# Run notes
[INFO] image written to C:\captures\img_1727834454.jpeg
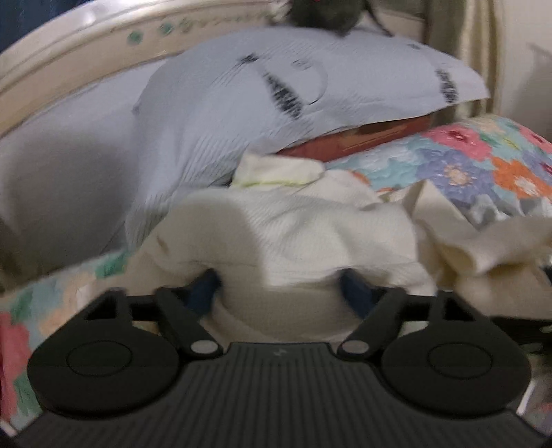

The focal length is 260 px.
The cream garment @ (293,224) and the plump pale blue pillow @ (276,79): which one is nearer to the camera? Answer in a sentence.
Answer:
Pretty sure it's the cream garment.
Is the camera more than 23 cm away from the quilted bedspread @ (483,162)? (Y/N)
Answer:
Y
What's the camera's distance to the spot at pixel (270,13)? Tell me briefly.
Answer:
Approximately 44.5 cm.
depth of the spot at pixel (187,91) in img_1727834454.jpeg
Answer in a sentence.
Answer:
The depth is 25.7 cm.
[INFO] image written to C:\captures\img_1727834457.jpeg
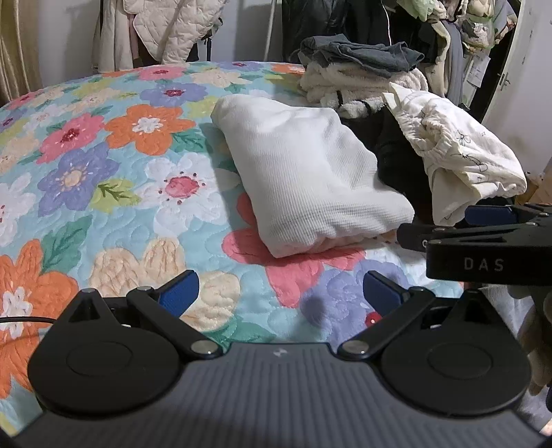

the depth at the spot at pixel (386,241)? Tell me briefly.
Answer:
Maybe 30.1 cm.
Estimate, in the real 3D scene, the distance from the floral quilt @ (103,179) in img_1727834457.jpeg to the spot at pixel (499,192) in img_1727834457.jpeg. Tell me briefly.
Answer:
Around 50.9 cm, point to point.
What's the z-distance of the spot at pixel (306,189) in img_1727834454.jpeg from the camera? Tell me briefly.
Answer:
Depth: 27.1 cm.
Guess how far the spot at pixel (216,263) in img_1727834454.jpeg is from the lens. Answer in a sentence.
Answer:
I'd say 13.2 cm.
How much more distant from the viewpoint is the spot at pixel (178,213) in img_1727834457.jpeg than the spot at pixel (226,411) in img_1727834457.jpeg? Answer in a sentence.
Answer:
The spot at pixel (178,213) in img_1727834457.jpeg is farther by 23.7 cm.
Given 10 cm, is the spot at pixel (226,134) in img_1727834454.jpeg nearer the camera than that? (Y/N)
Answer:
N
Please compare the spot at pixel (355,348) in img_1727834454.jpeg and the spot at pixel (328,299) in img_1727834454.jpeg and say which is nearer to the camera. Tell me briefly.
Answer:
The spot at pixel (355,348) in img_1727834454.jpeg.
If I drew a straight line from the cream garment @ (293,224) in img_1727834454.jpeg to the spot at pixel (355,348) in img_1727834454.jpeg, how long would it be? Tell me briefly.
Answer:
About 9.3 cm.
